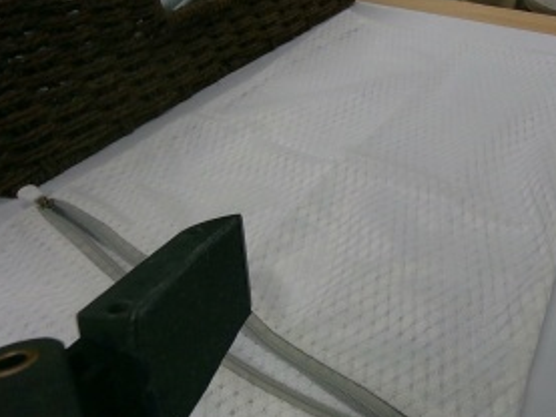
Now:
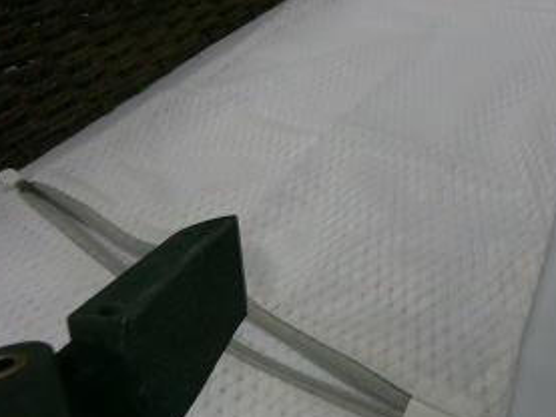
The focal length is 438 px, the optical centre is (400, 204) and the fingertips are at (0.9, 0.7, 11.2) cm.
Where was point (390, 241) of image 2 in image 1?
[401, 271]
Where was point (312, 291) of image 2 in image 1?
[323, 317]
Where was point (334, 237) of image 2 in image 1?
[345, 265]
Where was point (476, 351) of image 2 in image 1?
[484, 383]
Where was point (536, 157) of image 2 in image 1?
[543, 194]
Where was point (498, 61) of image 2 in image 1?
[507, 100]
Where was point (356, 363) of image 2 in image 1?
[366, 391]
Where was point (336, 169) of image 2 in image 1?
[348, 198]
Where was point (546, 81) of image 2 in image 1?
[553, 121]
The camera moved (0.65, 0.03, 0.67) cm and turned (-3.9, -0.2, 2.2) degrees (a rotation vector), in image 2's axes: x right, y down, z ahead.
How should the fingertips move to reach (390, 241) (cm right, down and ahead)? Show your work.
In image 1: (401, 271)
Lens distortion: small
Without the rotation = (401, 271) rotated by (3.9, 0.2, -2.2) degrees = (404, 241)
Parallax in x = 404 - 390 = 14 px
Pixels from centre = 404 - 400 = 4 px
Depth = (focal length * move right - pixels from centre * move ahead) / parallax = (438 * 0.65 - 4 * 0.67) / 14 = (284.7 - 2.68) / 14 = 282.02 / 14 = 20.1 cm
Right of the camera = (x - centre x) * depth / focal length = (390 - 400) * 20.1 / 438 = -0.5 cm
Down from the camera = (y - centre y) * depth / focal length = (241 - 204) * 20.1 / 438 = 1.7 cm
Offset = (right, down, depth) - fingertips = (-0.5, 1.7, 20.1) - (0.9, 0.7, 11.2) = (-1.4, 1.0, 8.9) cm
Would the fingertips close on that exact spot? no
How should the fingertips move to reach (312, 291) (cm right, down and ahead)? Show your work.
In image 1: (323, 317)
Lens distortion: small
Without the rotation = (323, 317) rotated by (3.9, 0.2, -2.2) degrees = (329, 288)
Parallax in x = 329 - 312 = 17 px
Pixels from centre = 329 - 400 = -71 px
Depth = (focal length * move right - pixels from centre * move ahead) / parallax = (438 * 0.65 - (-71) * 0.67) / 17 = (284.7 - (-47.57)) / 17 = 332.27 / 17 = 19.5 cm
Right of the camera = (x - centre x) * depth / focal length = (312 - 400) * 19.5 / 438 = -3.9 cm
Down from the camera = (y - centre y) * depth / focal length = (291 - 204) * 19.5 / 438 = 3.9 cm
Offset = (right, down, depth) - fingertips = (-3.9, 3.9, 19.5) - (0.9, 0.7, 11.2) = (-4.8, 3.2, 8.3) cm
Would the fingertips close on that exact spot? no
